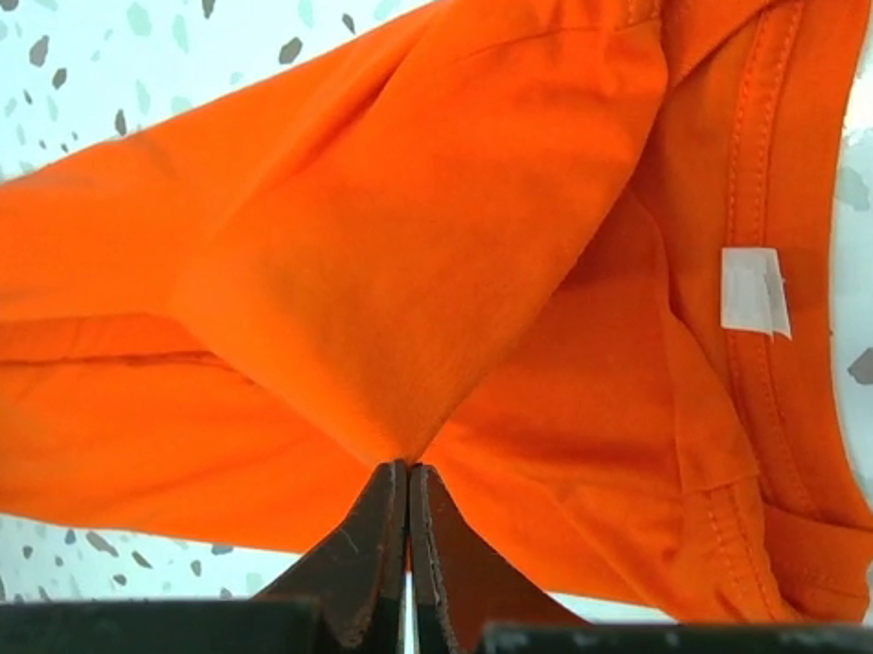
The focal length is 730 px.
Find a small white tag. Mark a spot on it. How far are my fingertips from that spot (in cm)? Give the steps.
Where the fingertips would meet: pixel (408, 478), depth: about 14.9 cm
Small white tag: pixel (754, 283), depth: about 21.9 cm
Ahead = object depth - fingertip depth = 21.9 - 14.9 = 7.0 cm
Right of the fingertips: about 10.5 cm
Down from the fingertips: about -5.1 cm
Total distance = sqrt(ahead^2 + right^2 + down^2) = sqrt(7.0^2 + 10.5^2 + (-5.1)^2) = 13.6 cm
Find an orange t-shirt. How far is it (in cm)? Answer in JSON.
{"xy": [157, 399], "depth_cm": 38.0}
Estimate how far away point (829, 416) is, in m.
0.226
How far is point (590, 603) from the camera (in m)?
0.285
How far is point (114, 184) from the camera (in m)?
0.359
